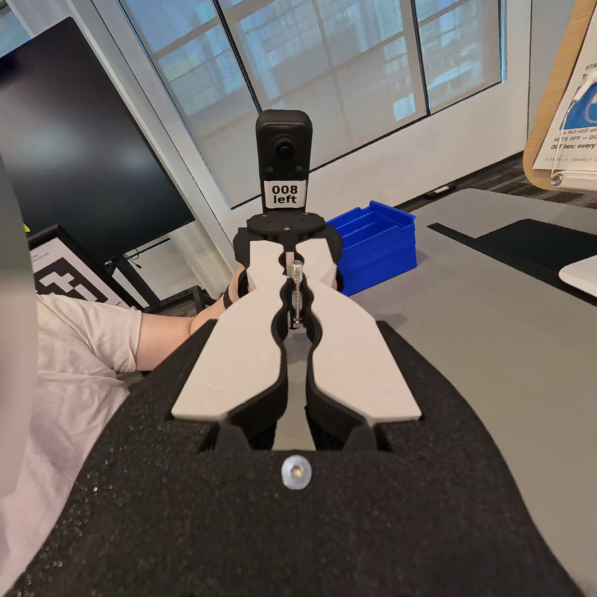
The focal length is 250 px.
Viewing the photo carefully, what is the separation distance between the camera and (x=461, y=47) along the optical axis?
2.309 m

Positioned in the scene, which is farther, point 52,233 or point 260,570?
point 52,233

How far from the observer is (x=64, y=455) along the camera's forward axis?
29.7 centimetres

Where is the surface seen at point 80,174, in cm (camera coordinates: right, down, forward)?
(-118.2, -67.5, 136.1)

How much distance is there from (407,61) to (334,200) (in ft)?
4.455

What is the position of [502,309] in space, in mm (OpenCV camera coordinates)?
(269, 14, 329)

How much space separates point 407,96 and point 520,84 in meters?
1.072

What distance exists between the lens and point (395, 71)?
2.361m

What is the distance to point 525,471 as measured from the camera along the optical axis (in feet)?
0.654

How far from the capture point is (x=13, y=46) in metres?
1.968

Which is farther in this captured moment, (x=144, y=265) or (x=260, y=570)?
(x=144, y=265)

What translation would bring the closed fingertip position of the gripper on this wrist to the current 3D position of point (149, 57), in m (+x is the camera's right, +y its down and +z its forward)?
(-1.279, -2.050, 2.002)

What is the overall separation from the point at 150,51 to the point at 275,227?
10.225ft

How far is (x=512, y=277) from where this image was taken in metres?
0.366

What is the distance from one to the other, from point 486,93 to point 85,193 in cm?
348.5

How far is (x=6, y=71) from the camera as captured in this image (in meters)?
1.144

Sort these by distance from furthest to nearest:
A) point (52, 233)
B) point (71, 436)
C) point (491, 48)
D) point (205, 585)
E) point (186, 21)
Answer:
point (491, 48) > point (186, 21) > point (52, 233) > point (71, 436) > point (205, 585)

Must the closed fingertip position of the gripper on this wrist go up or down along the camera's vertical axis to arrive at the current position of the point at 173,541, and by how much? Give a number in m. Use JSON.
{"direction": "down", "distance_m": 0.049}

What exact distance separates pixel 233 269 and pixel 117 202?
130.5 cm

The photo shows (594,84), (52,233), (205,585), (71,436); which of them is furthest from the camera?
(52,233)

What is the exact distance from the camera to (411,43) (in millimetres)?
2274

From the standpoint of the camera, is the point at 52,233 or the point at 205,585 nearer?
the point at 205,585

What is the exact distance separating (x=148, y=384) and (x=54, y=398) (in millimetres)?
378

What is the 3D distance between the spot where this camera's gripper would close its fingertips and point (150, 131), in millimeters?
2716

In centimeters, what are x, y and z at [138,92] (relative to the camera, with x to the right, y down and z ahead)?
(-135.5, -174.8, 212.5)

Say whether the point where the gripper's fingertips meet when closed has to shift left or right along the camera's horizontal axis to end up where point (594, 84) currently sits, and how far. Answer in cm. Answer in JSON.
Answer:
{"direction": "right", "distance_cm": 28.4}

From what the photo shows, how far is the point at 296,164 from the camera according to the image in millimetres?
216
